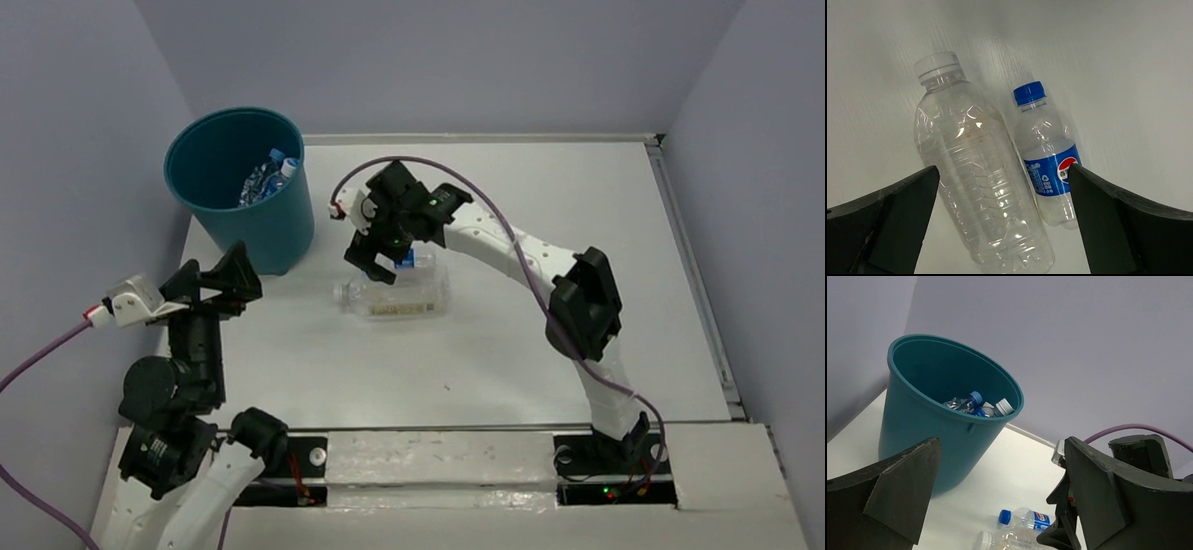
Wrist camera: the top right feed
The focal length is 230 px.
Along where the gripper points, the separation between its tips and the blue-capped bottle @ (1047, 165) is 4 centimeters.
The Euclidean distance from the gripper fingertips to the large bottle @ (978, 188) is 7 centimeters.
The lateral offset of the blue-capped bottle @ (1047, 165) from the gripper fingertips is 4 centimeters to the right.
